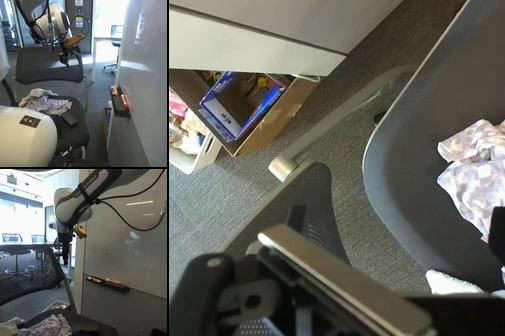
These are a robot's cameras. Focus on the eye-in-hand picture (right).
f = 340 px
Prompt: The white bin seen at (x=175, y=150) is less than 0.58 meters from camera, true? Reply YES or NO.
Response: NO

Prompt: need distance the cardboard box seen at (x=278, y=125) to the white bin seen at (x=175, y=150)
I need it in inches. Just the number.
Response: 18.4

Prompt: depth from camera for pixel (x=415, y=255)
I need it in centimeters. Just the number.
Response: 53.1

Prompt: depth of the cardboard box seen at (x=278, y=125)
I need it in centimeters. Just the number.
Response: 126.2

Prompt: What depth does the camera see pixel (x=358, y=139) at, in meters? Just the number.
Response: 1.260

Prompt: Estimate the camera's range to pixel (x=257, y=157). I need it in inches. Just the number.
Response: 55.2

